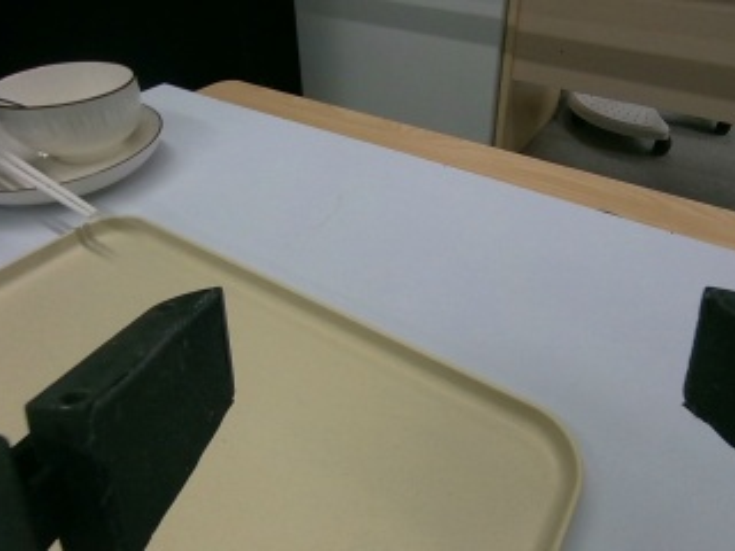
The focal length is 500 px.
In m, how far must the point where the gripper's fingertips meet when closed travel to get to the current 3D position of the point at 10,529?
0.08

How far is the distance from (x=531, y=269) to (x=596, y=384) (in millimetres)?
98

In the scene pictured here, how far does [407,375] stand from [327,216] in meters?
0.17

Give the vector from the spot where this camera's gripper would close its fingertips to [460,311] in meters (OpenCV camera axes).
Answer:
(0.040, 0.016, 0.200)

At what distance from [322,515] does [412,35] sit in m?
1.46

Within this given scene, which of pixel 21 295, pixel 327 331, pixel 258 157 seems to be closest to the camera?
pixel 327 331

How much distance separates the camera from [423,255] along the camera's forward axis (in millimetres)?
354

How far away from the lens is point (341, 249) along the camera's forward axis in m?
0.37

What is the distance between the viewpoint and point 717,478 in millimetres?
217

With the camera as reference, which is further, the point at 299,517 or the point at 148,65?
the point at 148,65

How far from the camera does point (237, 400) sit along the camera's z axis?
269mm

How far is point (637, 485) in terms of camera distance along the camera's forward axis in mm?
218

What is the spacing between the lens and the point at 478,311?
310 millimetres

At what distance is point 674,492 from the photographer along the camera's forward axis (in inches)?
8.43

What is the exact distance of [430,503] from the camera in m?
0.22

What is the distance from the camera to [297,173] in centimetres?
45.5

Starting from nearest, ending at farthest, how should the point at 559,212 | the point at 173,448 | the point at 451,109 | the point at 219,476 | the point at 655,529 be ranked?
the point at 173,448, the point at 655,529, the point at 219,476, the point at 559,212, the point at 451,109

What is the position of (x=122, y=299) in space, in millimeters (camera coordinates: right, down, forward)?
(-156, 16, 336)

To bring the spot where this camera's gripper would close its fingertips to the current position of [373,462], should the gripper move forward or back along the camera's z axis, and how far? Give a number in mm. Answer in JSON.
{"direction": "forward", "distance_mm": 126}

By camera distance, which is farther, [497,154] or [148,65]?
[148,65]

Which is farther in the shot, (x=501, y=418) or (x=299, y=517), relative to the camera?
(x=501, y=418)

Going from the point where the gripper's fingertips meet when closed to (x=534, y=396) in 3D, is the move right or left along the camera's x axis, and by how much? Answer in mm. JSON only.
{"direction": "right", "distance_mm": 70}

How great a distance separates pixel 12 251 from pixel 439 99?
1320mm

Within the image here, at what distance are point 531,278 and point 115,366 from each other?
0.982 ft

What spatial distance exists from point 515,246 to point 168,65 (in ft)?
4.07

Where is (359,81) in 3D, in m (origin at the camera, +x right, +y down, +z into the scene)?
(-0.023, -0.630, 1.626)

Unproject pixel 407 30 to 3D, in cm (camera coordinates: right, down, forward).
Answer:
(11.8, -70.6, 143.1)
